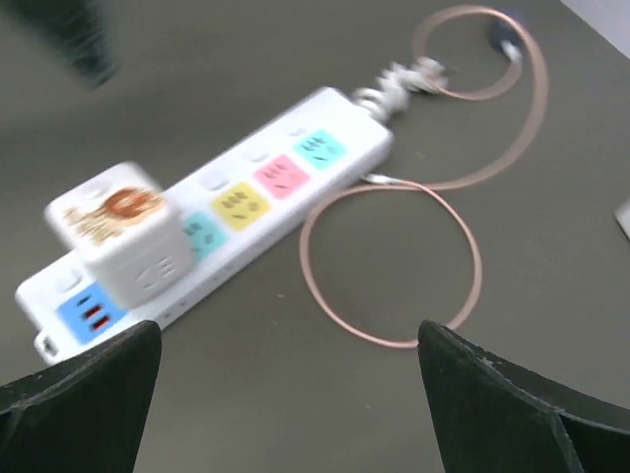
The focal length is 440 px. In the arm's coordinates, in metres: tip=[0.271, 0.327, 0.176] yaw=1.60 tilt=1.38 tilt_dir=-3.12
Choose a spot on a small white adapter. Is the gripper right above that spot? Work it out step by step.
Small white adapter: pixel (120, 225)
Where the gripper would land: (276, 418)
Gap right in the image ≈ -0.090 m
Gap up in the image ≈ 0.080 m
Image right, in the arm's axes = (cos(yaw), sin(yaw)) = (cos(1.60), sin(1.60)) = (-0.029, 1.000)
Image up, in the arm's axes = (-sin(yaw), cos(yaw)) = (-1.000, -0.029)
Move = gap right × image right + gap up × image up = -0.090 × (-0.029, 1.000) + 0.080 × (-1.000, -0.029) = (-0.077, -0.092) m
New position = tip + move = (0.271, 0.327) + (-0.077, -0.092) = (0.194, 0.235) m
Distance to move = √((-0.077)² + (-0.092)²) = 0.120 m
Lined up (within 0.02 m)? 0.120 ≥ 0.02, so no
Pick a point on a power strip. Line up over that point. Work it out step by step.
Power strip: pixel (257, 191)
Where the gripper would land: (276, 418)
Gap right in the image ≈ -0.020 m
Gap up in the image ≈ 0.159 m
Image right, in the arm's axes = (cos(yaw), sin(yaw)) = (cos(1.60), sin(1.60)) = (-0.029, 1.000)
Image up, in the arm's axes = (-sin(yaw), cos(yaw)) = (-1.000, -0.029)
Move = gap right × image right + gap up × image up = -0.020 × (-0.029, 1.000) + 0.159 × (-1.000, -0.029) = (-0.158, -0.025) m
New position = tip + move = (0.271, 0.327) + (-0.158, -0.025) = (0.113, 0.302) m
Distance to move = √((-0.158)² + (-0.025)²) = 0.160 m
Lined up before moving (within 0.02 m)? 0.160 ≥ 0.02, so no
